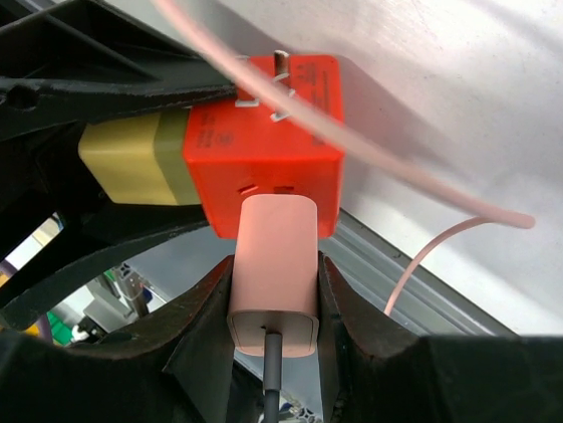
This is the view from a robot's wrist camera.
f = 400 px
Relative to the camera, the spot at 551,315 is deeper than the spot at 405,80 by 3.9 cm.
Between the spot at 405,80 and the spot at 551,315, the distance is 14.5 cm.
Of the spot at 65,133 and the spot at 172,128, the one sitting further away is the spot at 65,133.
